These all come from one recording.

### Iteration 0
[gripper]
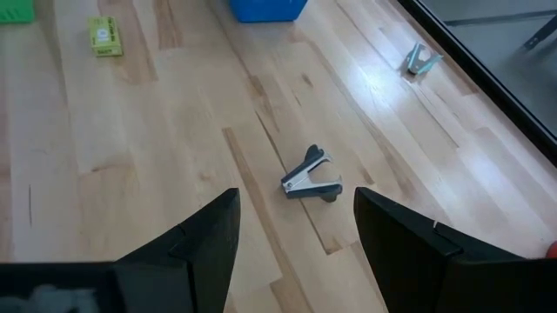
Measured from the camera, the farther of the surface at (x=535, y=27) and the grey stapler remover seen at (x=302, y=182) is the surface at (x=535, y=27).
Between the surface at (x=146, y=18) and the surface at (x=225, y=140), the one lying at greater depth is the surface at (x=146, y=18).
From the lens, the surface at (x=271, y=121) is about 0.315 meters away.
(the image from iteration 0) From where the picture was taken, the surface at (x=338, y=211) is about 0.277 meters away.
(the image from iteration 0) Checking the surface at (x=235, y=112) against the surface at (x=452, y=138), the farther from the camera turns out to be the surface at (x=452, y=138).

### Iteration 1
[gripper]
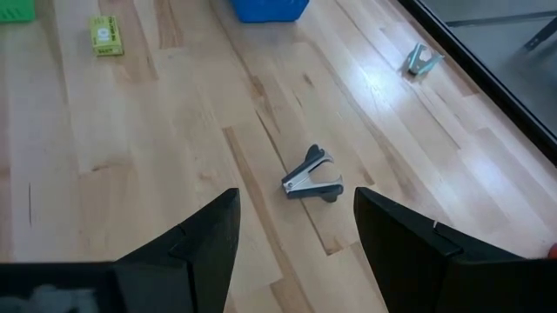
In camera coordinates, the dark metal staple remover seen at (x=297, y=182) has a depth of 0.266 meters.

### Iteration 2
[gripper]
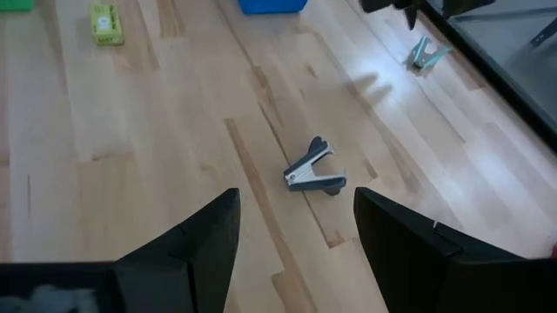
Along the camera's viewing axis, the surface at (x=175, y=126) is 0.274 meters out.
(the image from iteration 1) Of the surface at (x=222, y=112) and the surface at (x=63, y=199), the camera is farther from the surface at (x=222, y=112).

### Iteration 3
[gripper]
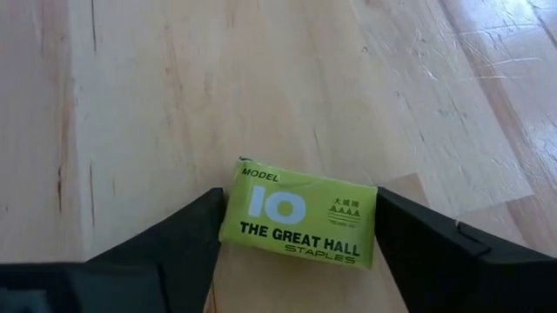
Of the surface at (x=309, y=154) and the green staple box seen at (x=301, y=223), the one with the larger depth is the surface at (x=309, y=154).
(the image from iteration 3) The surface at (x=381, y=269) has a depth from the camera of 0.105 meters.
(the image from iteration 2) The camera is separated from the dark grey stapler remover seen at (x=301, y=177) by 0.261 meters.
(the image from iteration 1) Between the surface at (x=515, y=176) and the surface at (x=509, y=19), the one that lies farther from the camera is the surface at (x=509, y=19).
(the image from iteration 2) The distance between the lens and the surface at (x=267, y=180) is 0.268 meters.
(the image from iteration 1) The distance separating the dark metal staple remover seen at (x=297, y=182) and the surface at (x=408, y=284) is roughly 0.195 meters.
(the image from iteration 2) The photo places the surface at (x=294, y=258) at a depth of 0.237 meters.
